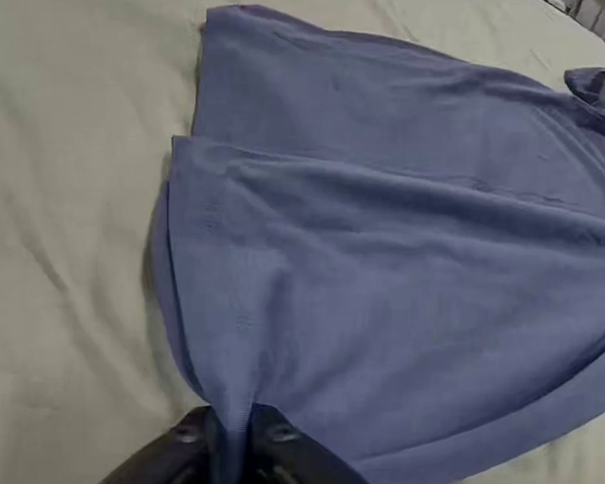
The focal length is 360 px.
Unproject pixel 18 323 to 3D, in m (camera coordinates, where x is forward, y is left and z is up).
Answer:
(0.115, 0.114, -0.034)

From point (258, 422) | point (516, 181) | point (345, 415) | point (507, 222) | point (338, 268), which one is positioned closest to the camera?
point (258, 422)

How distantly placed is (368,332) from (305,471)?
0.270ft

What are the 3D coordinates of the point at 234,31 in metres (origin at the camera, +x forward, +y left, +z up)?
(0.240, 0.044, 0.158)

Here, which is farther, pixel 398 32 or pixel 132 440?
pixel 398 32

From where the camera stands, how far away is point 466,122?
257mm

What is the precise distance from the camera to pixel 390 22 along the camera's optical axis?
0.330 m

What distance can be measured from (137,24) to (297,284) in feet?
0.808

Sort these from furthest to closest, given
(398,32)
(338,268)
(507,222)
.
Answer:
(398,32)
(507,222)
(338,268)

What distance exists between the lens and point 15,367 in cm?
10.6

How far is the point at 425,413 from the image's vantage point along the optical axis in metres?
0.139

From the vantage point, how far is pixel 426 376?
15.0cm

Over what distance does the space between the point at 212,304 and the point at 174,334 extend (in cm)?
2.0

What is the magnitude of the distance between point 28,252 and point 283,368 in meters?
0.122

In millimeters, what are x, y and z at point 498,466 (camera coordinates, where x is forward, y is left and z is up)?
(145, -103, -108)

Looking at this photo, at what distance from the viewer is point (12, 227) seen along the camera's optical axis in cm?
13.3

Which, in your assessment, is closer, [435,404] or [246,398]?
[246,398]

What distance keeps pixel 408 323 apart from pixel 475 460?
7.3 centimetres

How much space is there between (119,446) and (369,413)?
95mm

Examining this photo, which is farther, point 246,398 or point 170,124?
point 170,124

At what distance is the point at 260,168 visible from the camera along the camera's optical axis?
6.22 inches

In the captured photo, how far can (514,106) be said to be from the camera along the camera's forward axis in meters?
0.301

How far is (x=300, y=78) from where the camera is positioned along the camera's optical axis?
235mm
